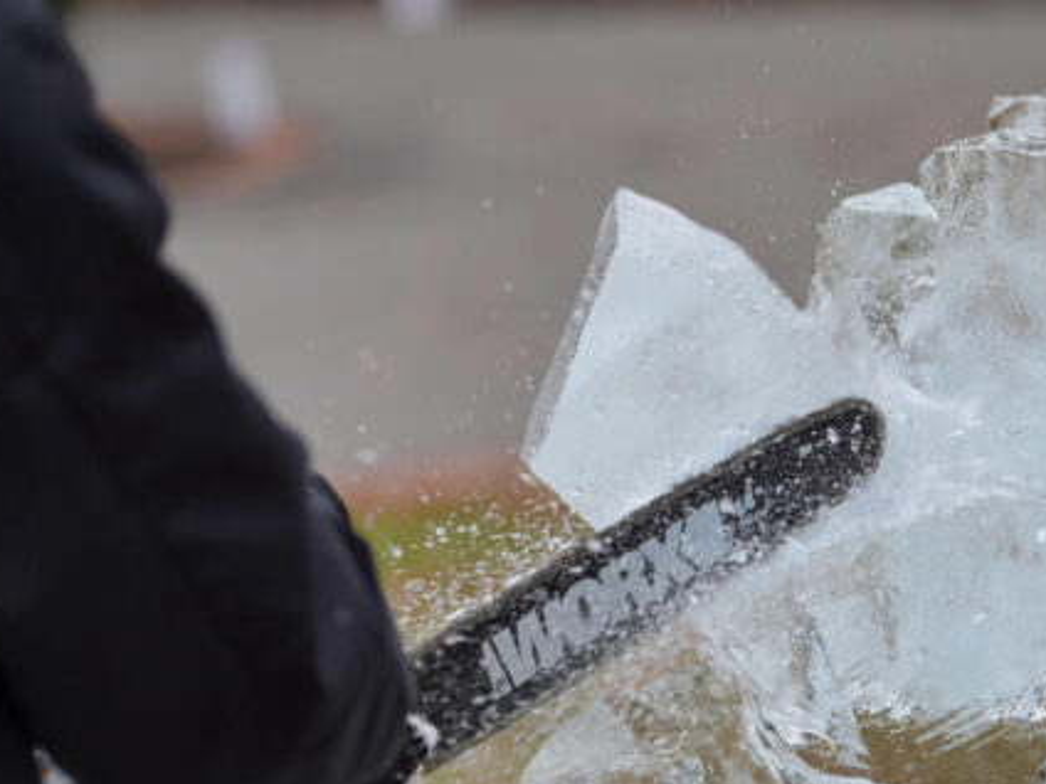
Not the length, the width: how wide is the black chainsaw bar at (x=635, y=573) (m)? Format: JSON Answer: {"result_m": 0.07}
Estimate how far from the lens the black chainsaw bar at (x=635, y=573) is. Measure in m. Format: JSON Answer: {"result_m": 1.74}
